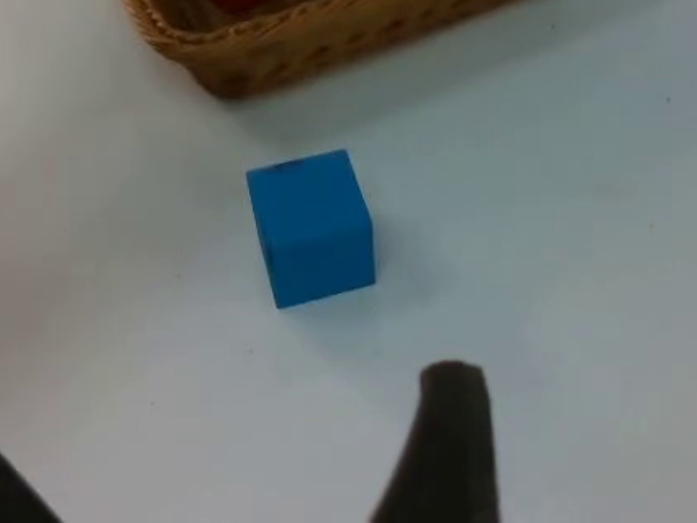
required jaw opening for the blue cube at (309, 204) (millimetres): 50
the blue cube at (309, 204) range from camera (millimetres): 459
sensor-to-basket at (353, 5) distance (millimetres): 537
